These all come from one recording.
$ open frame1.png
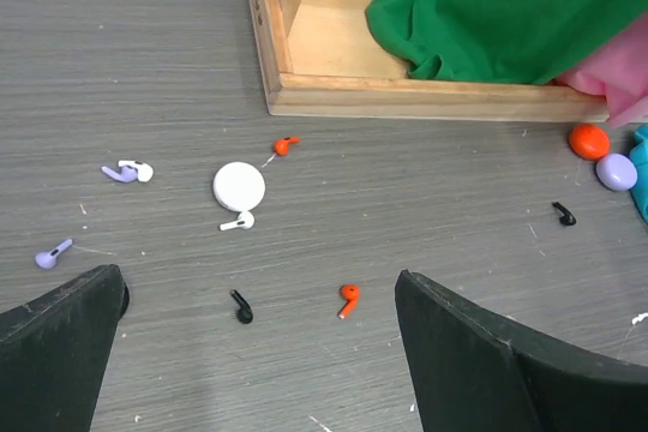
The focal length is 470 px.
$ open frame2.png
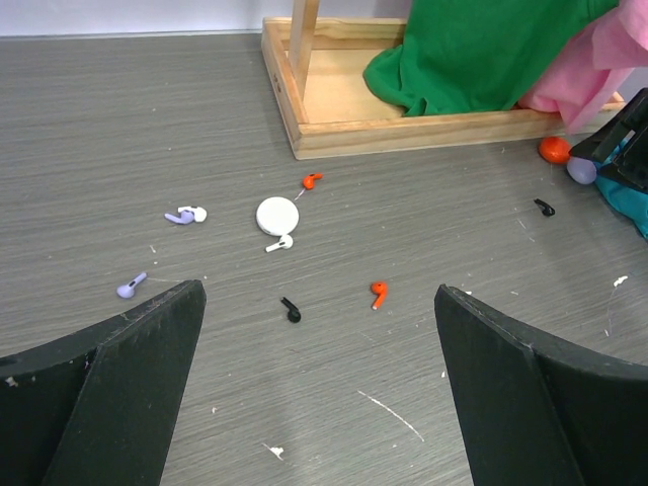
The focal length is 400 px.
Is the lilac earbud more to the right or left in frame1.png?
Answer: Left
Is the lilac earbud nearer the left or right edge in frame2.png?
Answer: Left
